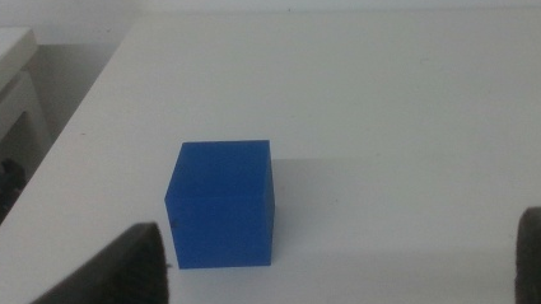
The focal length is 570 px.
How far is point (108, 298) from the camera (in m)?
0.089
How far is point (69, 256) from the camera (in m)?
0.334
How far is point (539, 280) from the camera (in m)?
0.107
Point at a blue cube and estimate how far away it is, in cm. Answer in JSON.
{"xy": [222, 204], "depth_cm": 30.0}
